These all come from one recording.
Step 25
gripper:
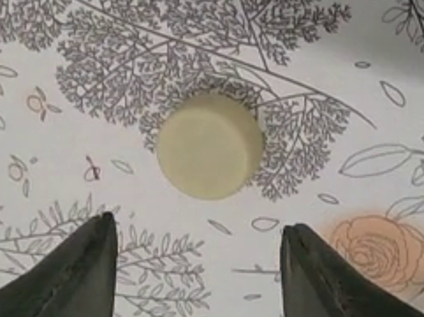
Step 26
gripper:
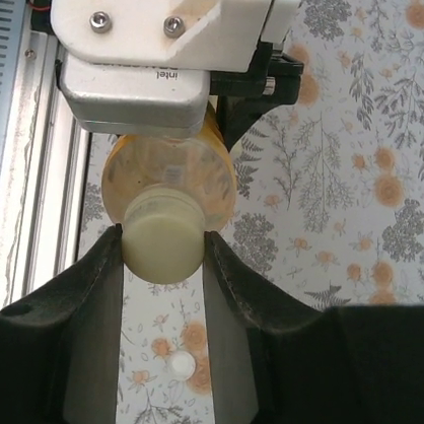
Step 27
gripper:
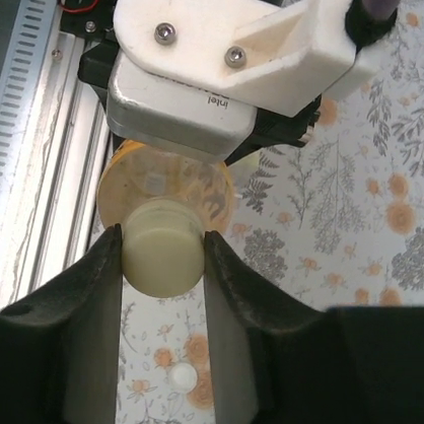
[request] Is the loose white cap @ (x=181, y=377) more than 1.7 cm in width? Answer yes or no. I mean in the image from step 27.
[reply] yes
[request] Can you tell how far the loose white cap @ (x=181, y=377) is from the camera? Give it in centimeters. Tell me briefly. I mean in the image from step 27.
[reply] Seen from the camera, the loose white cap @ (x=181, y=377) lies at a depth of 42.5 cm.
